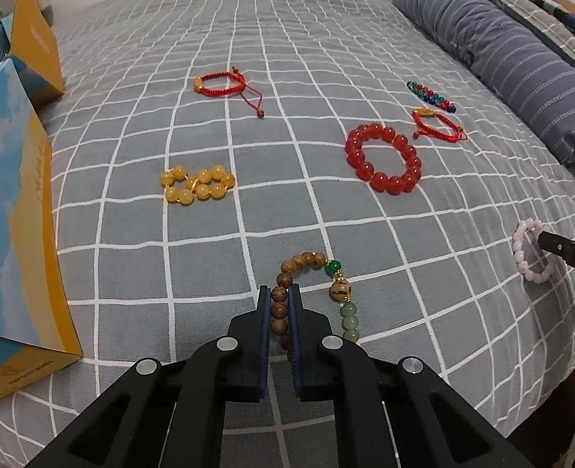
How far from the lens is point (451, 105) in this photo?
28.5cm

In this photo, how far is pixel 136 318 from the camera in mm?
120

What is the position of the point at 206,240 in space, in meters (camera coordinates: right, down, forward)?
(-0.048, 0.004, 0.148)

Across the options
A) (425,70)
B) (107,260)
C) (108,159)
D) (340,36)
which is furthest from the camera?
(340,36)

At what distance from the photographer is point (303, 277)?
143 millimetres

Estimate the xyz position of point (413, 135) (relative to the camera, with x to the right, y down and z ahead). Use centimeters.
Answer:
(12.5, -9.7, 22.2)

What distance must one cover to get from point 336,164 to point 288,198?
0.163 ft

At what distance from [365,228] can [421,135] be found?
0.480ft

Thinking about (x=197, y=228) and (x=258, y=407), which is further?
(x=197, y=228)

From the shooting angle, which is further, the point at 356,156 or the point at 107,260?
the point at 356,156

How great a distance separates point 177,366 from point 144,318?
0.066 meters

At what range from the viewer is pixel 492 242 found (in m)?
0.178

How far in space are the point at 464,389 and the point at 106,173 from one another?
0.294 metres

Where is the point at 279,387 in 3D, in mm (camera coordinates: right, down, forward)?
(-3, 75, 111)

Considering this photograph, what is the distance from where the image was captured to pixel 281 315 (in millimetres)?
115

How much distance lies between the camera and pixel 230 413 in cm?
10.1

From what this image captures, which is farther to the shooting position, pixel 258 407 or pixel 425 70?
pixel 425 70

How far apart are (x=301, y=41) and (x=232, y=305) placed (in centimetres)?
43.3

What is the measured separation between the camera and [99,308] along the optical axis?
0.386 feet

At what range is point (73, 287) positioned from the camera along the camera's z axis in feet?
0.395

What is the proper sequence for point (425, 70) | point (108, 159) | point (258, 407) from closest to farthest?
point (258, 407)
point (108, 159)
point (425, 70)

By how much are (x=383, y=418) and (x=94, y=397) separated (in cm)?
14.4

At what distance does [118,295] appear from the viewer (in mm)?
124
